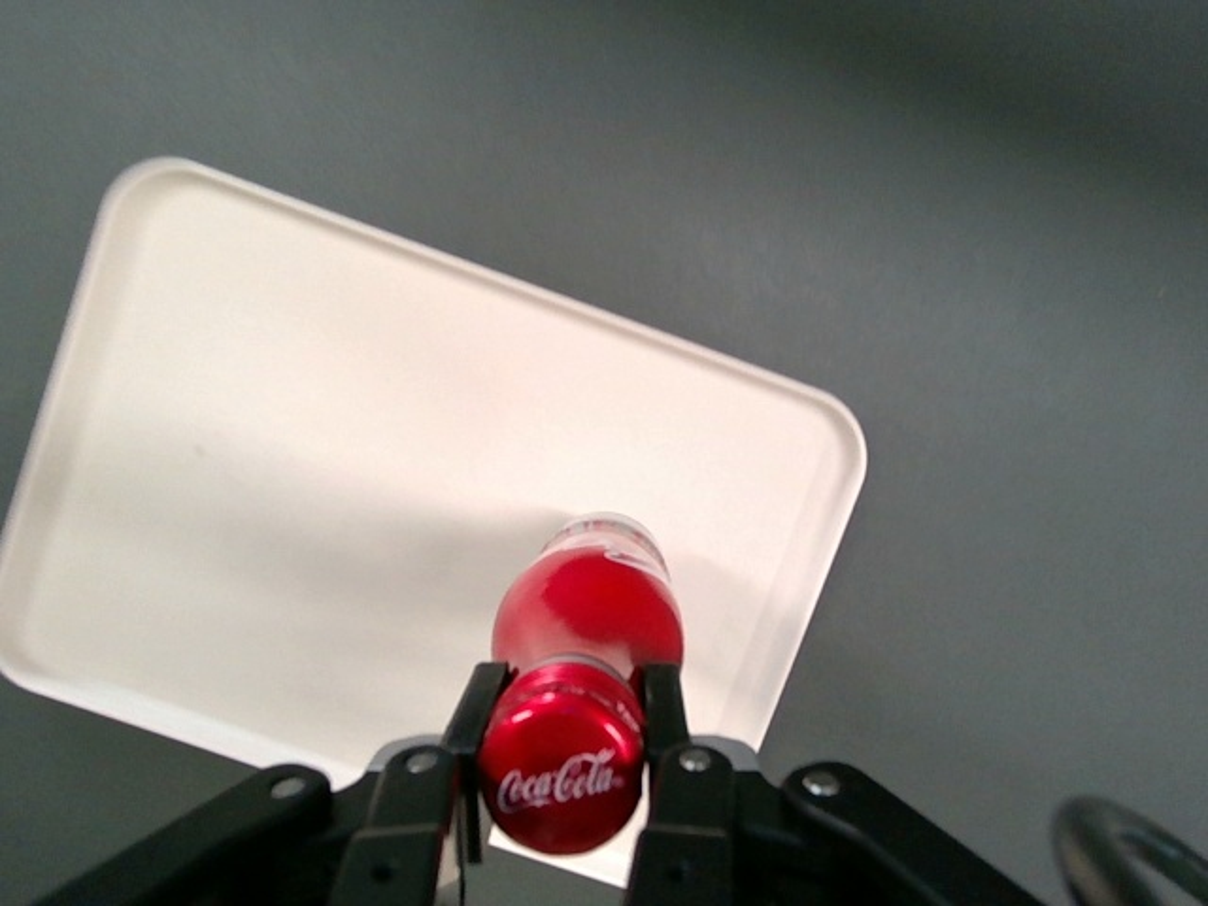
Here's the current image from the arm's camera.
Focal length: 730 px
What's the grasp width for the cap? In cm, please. 2.6
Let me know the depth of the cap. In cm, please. 11.4
